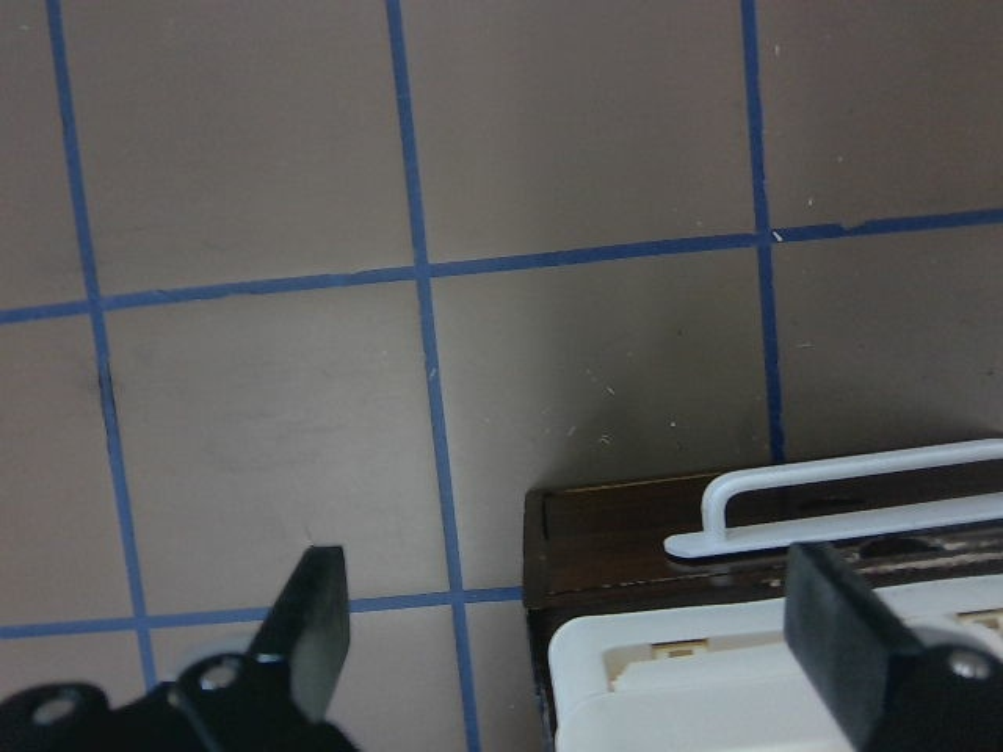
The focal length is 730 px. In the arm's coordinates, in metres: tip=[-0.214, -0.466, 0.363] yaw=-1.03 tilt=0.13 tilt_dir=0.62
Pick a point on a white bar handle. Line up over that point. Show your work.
White bar handle: at (715, 539)
Going straight down, the gripper lands at: (548, 391)
Error right in the image ≈ 0.078 m
Error up in the image ≈ -0.056 m
Image right, in the arm's axes = (cos(yaw), sin(yaw)) = (cos(-1.03), sin(-1.03)) = (0.515, -0.857)
Image up, in the arm's axes = (-sin(yaw), cos(yaw)) = (0.857, 0.515)
Move = error right · image right + error up · image up = 0.078 · (0.515, -0.857) + (-0.056) · (0.857, 0.515) = (-0.008, -0.096) m
Target = tip + move = (-0.214, -0.466) + (-0.008, -0.096) = (-0.222, -0.562) m
Distance to move = √((-0.008)² + (-0.096)²) = 0.096 m
Lined up before moving (within 0.02 m)? 0.096 ≥ 0.02, so no
